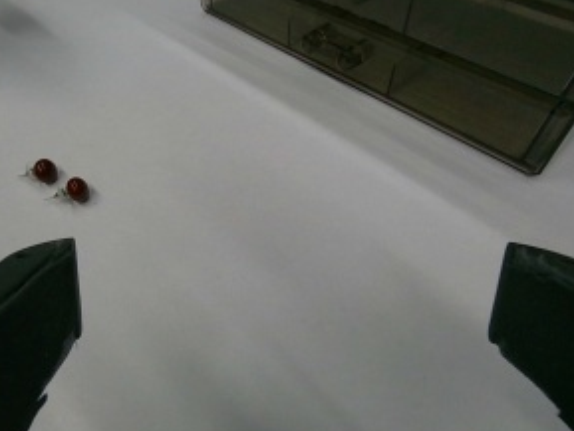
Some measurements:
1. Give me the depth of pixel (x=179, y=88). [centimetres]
It's roughly 24.6 centimetres from the lens.
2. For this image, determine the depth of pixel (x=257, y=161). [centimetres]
Around 20.9 centimetres.
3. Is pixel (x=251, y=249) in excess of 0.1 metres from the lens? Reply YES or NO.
YES.
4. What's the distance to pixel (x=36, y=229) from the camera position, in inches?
Roughly 7.1 inches.
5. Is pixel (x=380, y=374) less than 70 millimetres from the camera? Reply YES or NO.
NO.
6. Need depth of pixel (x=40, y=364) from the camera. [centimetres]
6.8 centimetres, roughly.
